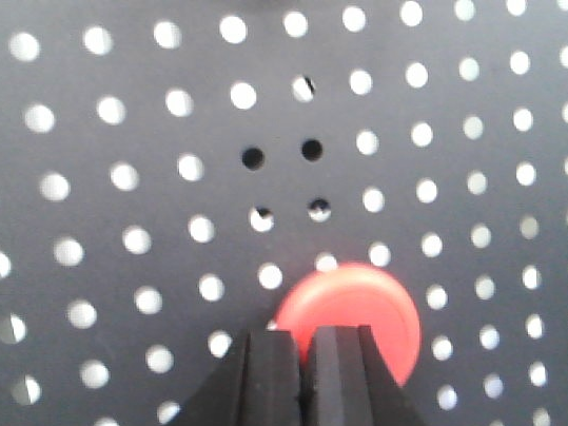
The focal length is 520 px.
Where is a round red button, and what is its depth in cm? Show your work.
Location: (361, 306)
Edges: (285, 298), (422, 335)
Apparent size = sqrt((422 - 285)^2 + (335 - 298)^2) = 142 px
Actual size: about 3.9 cm
Distance = focal length * actual size / apparent size = 520 * 3.9 / 142 = 14.3 cm
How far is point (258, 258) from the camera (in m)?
0.14
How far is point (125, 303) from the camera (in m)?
0.14
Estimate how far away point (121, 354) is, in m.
0.14
